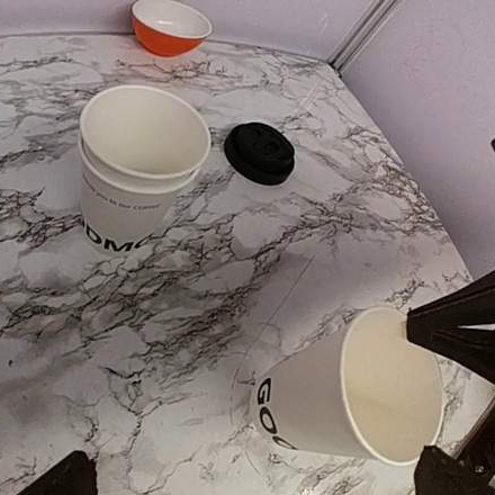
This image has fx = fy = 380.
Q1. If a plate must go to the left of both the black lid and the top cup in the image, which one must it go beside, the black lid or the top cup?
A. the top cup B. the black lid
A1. A

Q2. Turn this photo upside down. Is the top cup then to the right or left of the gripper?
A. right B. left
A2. A

